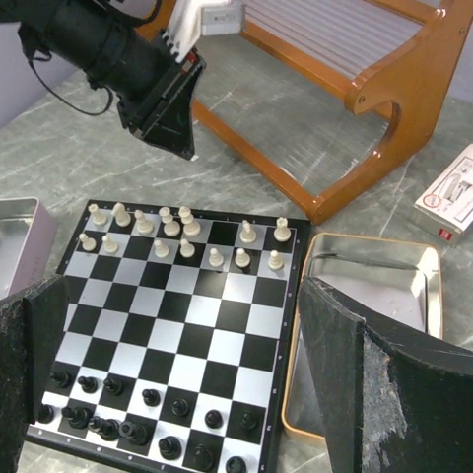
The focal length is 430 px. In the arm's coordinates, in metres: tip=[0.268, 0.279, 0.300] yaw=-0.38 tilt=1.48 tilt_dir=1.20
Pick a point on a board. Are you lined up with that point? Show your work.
Board: at (179, 322)
Where the gripper would land if lowered straight down: (249, 434)
Error right in the image ≈ -0.063 m
Error up in the image ≈ 0.107 m
Image right, in the arm's axes = (cos(yaw), sin(yaw)) = (cos(-0.38), sin(-0.38)) = (0.929, -0.371)
Image up, in the arm's axes = (-sin(yaw), cos(yaw)) = (0.371, 0.929)
Move = error right * image right + error up * image up = -0.063 * (0.929, -0.371) + 0.107 * (0.371, 0.929) = (-0.019, 0.123) m
Goal = tip + move = (0.268, 0.279) + (-0.019, 0.123) = (0.249, 0.402) m
Length of the move = sqrt((-0.019)^2 + 0.123^2) = 0.124 m
Lined up (within 0.02 m)? 0.124 >= 0.02, so no
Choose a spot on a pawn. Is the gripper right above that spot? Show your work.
Pawn: at (87, 241)
Where the gripper would land if lowered straight down: (249, 434)
Error right in the image ≈ -0.177 m
Error up in the image ≈ 0.215 m
Image right, in the arm's axes = (cos(yaw), sin(yaw)) = (cos(-0.38), sin(-0.38)) = (0.929, -0.371)
Image up, in the arm's axes = (-sin(yaw), cos(yaw)) = (0.371, 0.929)
Move = error right * image right + error up * image up = -0.177 * (0.929, -0.371) + 0.215 * (0.371, 0.929) = (-0.085, 0.265) m
Goal = tip + move = (0.268, 0.279) + (-0.085, 0.265) = (0.183, 0.544) m
Length of the move = sqrt((-0.085)^2 + 0.265^2) = 0.278 m
Lined up (within 0.02 m)? 0.278 >= 0.02, so no
